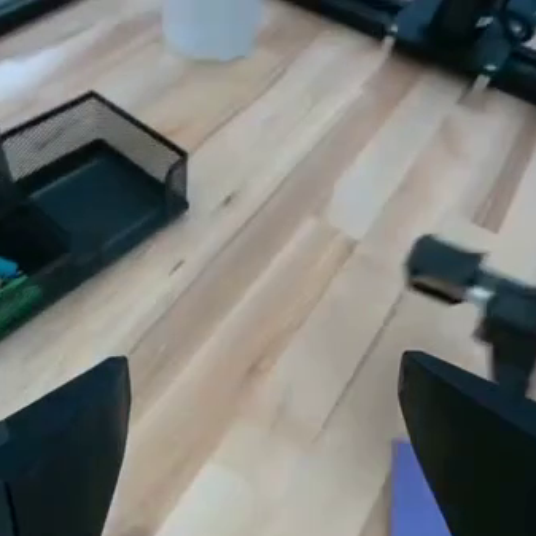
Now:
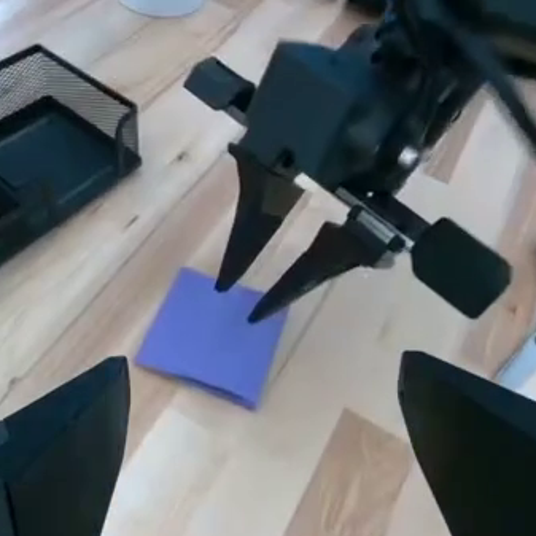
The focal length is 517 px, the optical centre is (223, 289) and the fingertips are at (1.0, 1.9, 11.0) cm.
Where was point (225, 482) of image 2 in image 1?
out of view
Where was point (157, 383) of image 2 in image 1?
[201, 434]
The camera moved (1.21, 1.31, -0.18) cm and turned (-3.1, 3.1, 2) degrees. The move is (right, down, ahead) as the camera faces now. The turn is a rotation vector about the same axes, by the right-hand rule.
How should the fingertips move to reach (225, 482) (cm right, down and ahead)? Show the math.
In image 1: out of view, so can't triangulate
Depth ≈ 27.3 cm
Right of the camera = (x - centre x) × depth / focal length = (225 - 223) × 27.3 / 517 = 0.1 cm
Down from the camera = (y - centre y) × depth / focal length = (482 - 289) × 27.3 / 517 = 10.2 cm
Offset = (right, down, depth) - fingertips = (0.1, 10.2, 27.3) - (1.0, 1.9, 11.0) = (-0.9, 8.3, 16.3) cm
Would closing now pinch that exact spot? no
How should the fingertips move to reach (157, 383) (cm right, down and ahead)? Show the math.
In image 1: (201, 434)
Lens distortion: small
With the camera's turn undone = (201, 434) rotated by (3.1, -3.1, -2) degrees = (178, 406)
Disparity in y = 406 - 383 = 23 px
Pixels from centre = 406 - 289 = 117 px
Depth = (focal length × move down - pixels from centre × move ahead) / disparity = (517 × 1.31 - 117 × (-0.18)) / 23 = (677.27 - (-21.06)) / 23 = 698.33 / 23 = 30.4 cm
Right of the camera = (x - centre x) × depth / focal length = (157 - 223) × 30.4 / 517 = -3.9 cm
Down from the camera = (y - centre y) × depth / focal length = (383 - 289) × 30.4 / 517 = 5.5 cm
Offset = (right, down, depth) - fingertips = (-3.9, 5.5, 30.4) - (1.0, 1.9, 11.0) = (-4.9, 3.6, 19.4) cm
Would closing now pinch that exact spot? no
